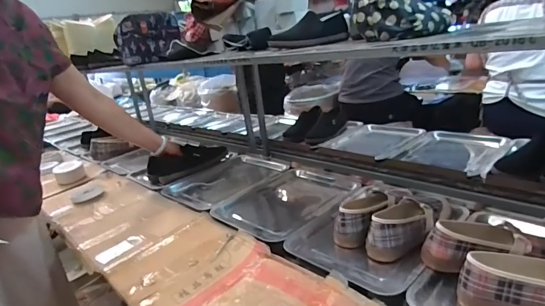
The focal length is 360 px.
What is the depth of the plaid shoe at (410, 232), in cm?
73.6
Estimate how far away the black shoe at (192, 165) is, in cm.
130.2
